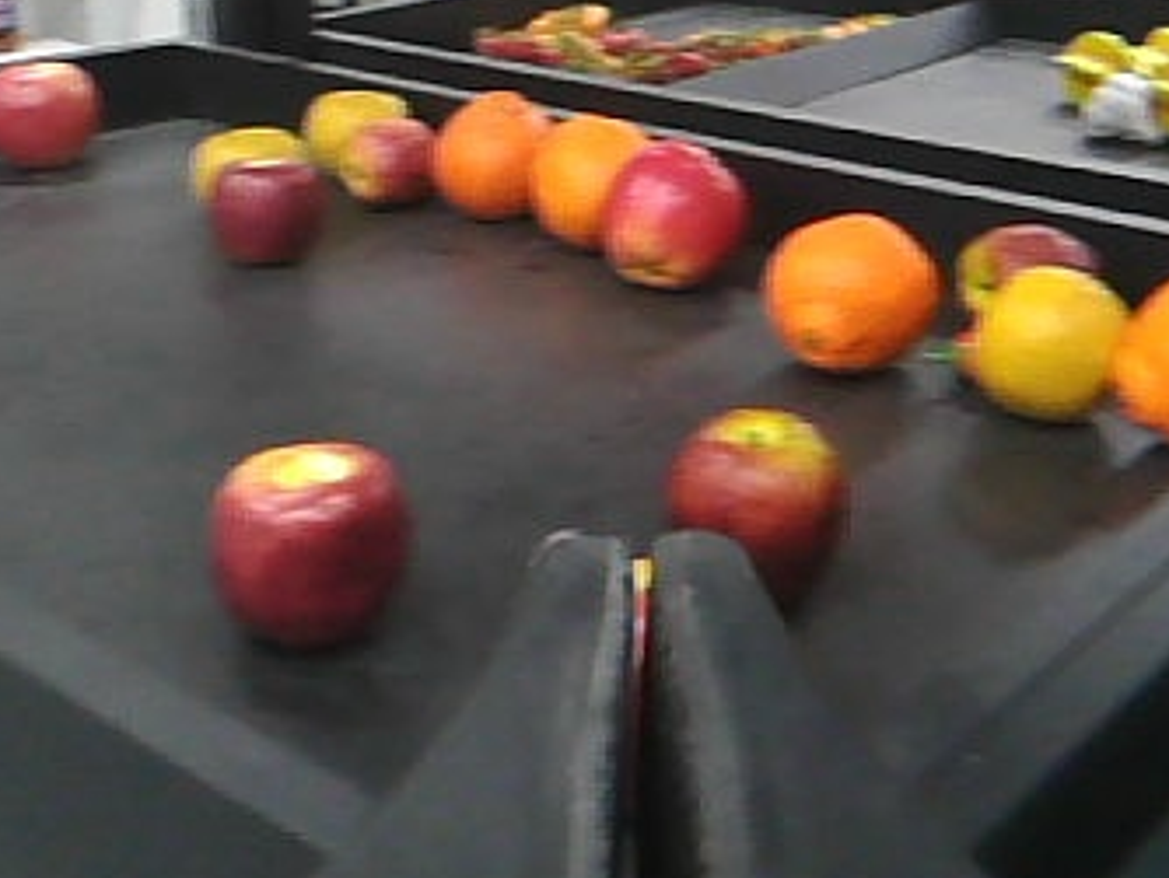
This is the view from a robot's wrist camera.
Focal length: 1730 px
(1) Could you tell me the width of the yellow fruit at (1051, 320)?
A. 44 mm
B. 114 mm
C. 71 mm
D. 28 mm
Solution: C.
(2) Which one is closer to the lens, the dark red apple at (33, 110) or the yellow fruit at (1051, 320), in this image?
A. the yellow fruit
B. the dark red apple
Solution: A.
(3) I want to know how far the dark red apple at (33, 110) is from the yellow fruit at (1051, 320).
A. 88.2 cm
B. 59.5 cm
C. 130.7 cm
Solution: A.
